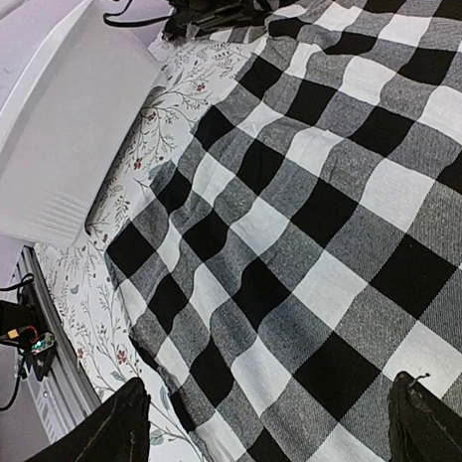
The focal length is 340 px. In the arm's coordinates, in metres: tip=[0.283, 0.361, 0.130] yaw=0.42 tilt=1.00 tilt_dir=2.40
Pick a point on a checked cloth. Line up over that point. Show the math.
Checked cloth: at (363, 221)
Spot straight below the gripper: (369, 376)
Error right in the picture ~ 0.007 m
Error up in the picture ~ 0.100 m
Picture right, in the arm's axes = (cos(yaw), sin(yaw)) = (cos(0.42), sin(0.42)) = (0.913, 0.408)
Picture up, in the arm's axes = (-sin(yaw), cos(yaw)) = (-0.408, 0.913)
Move = error right * picture right + error up * picture up = 0.007 * (0.913, 0.408) + 0.100 * (-0.408, 0.913) = (-0.034, 0.094) m
Goal = tip + move = (0.283, 0.361) + (-0.034, 0.094) = (0.249, 0.455) m
Distance to move = sqrt((-0.034)**2 + 0.094**2) = 0.100 m
Already lined up (within 0.02 m)? 0.100 >= 0.02, so no
